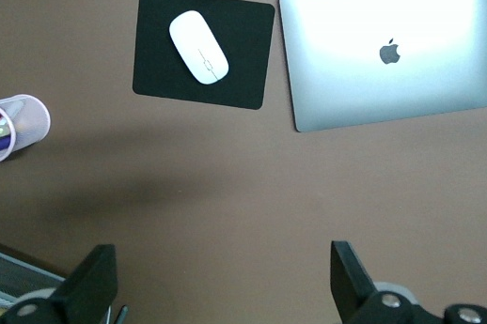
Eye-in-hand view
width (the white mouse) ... 57 millimeters.
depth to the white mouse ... 538 millimeters.
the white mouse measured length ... 113 millimeters.
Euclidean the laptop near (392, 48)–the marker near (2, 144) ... 589 millimeters.
